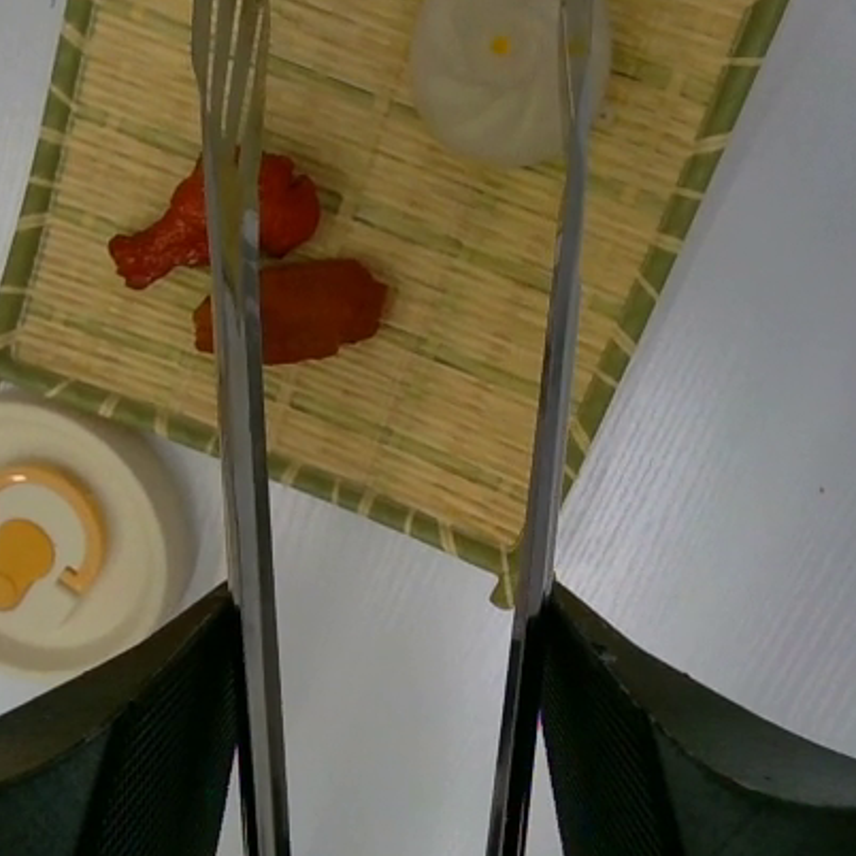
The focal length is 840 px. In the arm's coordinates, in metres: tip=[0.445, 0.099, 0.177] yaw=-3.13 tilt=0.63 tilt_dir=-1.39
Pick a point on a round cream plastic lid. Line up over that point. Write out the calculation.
Round cream plastic lid: pixel (37, 520)
Spot straight below the gripper: (443, 427)
Error right in the picture ≈ -0.150 m
Error up in the picture ≈ -0.039 m
Picture right, in the arm's axes = (cos(yaw), sin(yaw)) = (cos(-3.13), sin(-3.13)) = (-1.000, -0.012)
Picture up, in the arm's axes = (-sin(yaw), cos(yaw)) = (0.012, -1.000)
Move = error right × picture right + error up × picture up = -0.150 × (-1.000, -0.012) + (-0.039) × (0.012, -1.000) = (0.150, 0.041) m
Goal = tip + move = (0.445, 0.099) + (0.150, 0.041) = (0.595, 0.140) m
Length of the move = √(0.150² + 0.041²) = 0.156 m
Lined up to begin with (within 0.02 m)? 0.156 ≥ 0.02, so no
